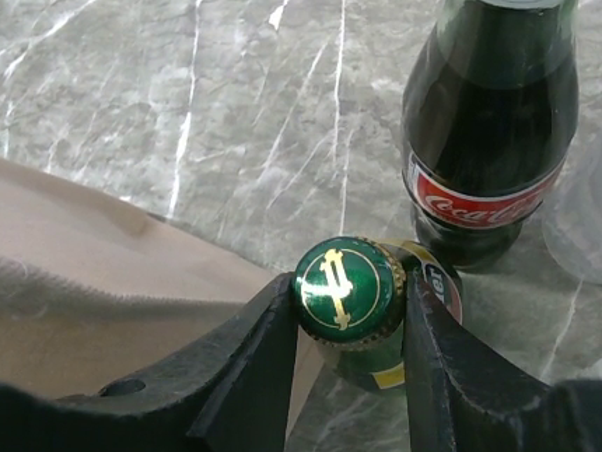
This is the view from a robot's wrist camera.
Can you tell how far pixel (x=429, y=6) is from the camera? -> It's roughly 13.6 inches from the lens.
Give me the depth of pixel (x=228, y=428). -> Its depth is about 3.0 inches.
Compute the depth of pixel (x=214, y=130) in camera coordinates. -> 14.2 inches or so.
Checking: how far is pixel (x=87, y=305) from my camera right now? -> It's about 4.4 inches away.
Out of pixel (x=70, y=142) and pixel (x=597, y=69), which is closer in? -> Pixel (x=597, y=69) is closer to the camera.
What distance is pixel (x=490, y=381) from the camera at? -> Roughly 3.0 inches.
